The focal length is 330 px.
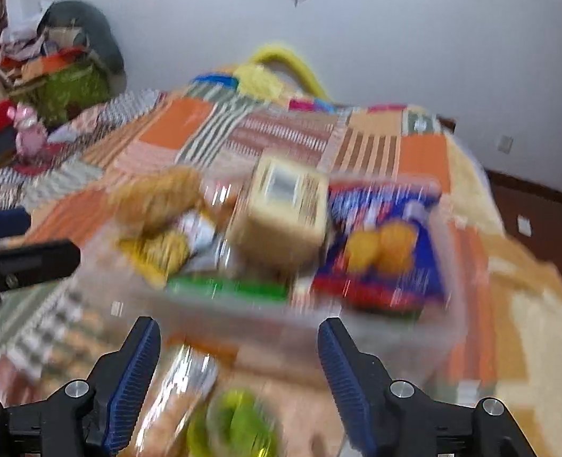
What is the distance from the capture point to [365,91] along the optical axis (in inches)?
58.13

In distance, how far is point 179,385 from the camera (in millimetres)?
173

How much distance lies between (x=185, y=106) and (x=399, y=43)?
112.8 centimetres

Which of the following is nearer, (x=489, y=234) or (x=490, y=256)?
(x=490, y=256)

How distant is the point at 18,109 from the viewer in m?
0.815

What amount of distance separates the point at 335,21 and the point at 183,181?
4.667ft

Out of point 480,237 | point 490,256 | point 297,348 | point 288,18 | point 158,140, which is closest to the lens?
point 297,348

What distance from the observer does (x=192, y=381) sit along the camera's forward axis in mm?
176

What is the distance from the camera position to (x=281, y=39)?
1.382 m

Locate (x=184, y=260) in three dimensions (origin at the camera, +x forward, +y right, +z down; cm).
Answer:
(22.3, -6.7, 2.2)

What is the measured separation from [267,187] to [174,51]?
1643 mm

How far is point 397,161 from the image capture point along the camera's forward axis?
0.582 metres

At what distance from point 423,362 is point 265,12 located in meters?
1.582

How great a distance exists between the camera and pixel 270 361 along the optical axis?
7.83 inches

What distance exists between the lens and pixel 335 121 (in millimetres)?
686

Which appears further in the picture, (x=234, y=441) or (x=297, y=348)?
(x=297, y=348)

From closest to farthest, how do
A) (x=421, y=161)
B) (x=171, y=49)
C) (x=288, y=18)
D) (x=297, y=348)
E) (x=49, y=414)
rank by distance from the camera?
(x=49, y=414), (x=297, y=348), (x=421, y=161), (x=288, y=18), (x=171, y=49)

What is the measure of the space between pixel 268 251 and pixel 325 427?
0.381 feet

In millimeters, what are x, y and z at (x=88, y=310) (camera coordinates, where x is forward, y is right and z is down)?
(258, -175, 74)

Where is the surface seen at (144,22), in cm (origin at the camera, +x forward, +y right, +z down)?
(137.7, -67.1, -110.1)

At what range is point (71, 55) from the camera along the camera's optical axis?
1.272 metres

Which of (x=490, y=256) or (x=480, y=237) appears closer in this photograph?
(x=490, y=256)

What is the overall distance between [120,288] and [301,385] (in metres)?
0.132
